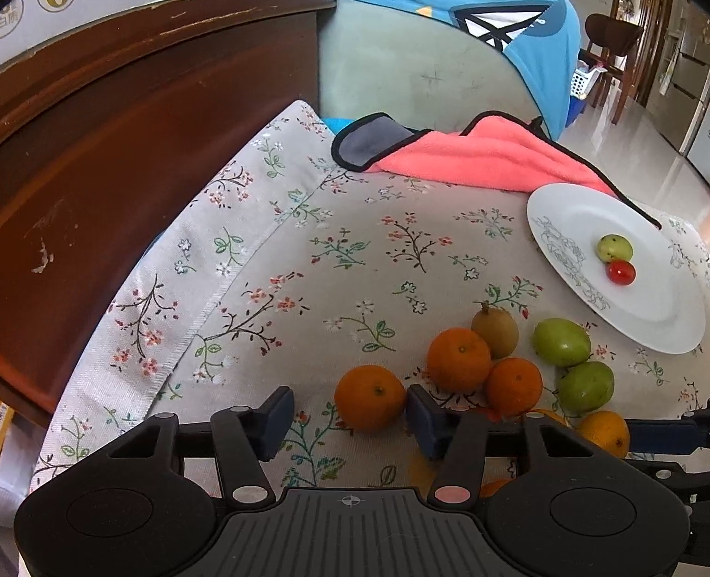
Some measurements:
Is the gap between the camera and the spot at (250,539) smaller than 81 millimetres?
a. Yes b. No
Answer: a
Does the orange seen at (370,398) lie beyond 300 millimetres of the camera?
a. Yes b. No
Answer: b
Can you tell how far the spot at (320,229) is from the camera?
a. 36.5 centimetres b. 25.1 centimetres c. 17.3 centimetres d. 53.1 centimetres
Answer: b
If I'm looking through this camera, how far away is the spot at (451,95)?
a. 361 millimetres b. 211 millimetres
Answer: a
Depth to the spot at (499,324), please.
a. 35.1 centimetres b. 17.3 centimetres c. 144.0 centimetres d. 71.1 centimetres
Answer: b
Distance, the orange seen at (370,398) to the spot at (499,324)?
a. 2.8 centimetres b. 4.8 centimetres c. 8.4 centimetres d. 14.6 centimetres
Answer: c
